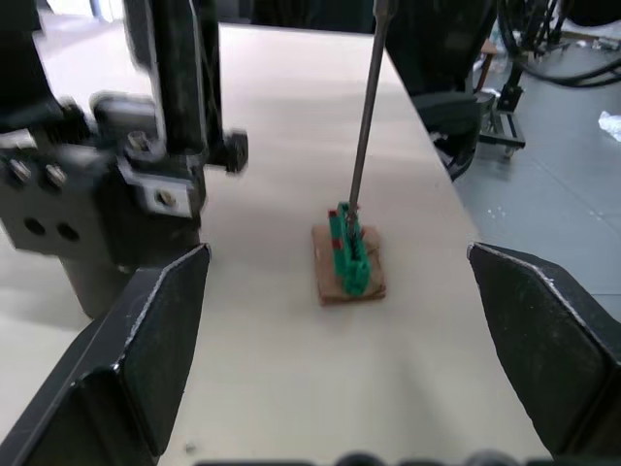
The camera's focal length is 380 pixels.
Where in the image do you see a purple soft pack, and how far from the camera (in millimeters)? I don't see a purple soft pack.
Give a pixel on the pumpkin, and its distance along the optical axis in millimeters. I can't find the pumpkin in this picture.
Can the camera see the small green-and-brown block right now? Answer yes or no. yes
